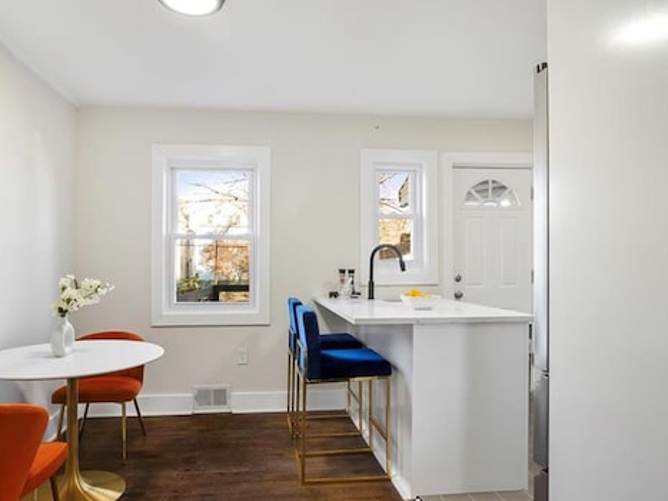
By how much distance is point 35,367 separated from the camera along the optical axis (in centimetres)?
181

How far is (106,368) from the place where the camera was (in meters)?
1.83

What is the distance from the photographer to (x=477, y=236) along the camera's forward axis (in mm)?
3812

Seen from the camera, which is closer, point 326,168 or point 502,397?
point 502,397

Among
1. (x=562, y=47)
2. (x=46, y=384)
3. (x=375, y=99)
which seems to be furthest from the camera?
(x=375, y=99)

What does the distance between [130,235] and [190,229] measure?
0.49 meters

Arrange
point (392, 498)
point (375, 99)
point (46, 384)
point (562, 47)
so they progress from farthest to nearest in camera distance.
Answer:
point (375, 99) > point (46, 384) > point (392, 498) > point (562, 47)

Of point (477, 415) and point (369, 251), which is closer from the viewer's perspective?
point (477, 415)

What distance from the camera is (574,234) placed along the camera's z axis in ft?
3.50

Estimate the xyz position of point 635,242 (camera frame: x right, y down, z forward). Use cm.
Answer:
(60, -1, 89)

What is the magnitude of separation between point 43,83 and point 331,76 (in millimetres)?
1959

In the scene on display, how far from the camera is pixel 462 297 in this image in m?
3.76

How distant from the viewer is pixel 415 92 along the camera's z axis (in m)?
3.16

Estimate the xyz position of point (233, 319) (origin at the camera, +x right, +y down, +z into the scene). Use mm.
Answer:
(-838, 578, 3370)

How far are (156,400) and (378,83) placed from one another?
294 cm

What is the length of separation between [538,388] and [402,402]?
1205 millimetres

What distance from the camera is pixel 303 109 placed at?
343cm

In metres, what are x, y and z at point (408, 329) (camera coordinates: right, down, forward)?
(0.39, 0.43, 2.27)

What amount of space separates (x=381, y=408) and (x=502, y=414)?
753 mm

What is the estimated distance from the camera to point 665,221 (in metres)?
0.82

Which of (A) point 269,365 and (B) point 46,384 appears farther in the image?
(A) point 269,365

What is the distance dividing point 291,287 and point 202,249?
840 millimetres

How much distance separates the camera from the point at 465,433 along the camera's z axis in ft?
7.34
